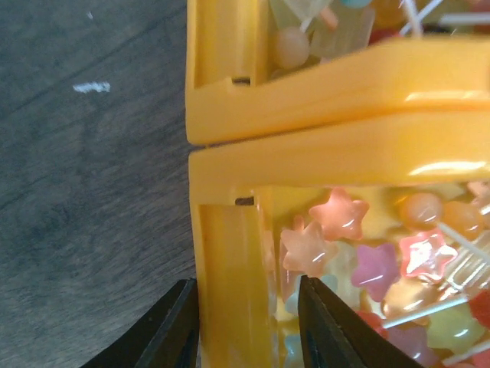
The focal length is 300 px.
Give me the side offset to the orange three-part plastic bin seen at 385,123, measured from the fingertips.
It's 1.9 cm to the right.
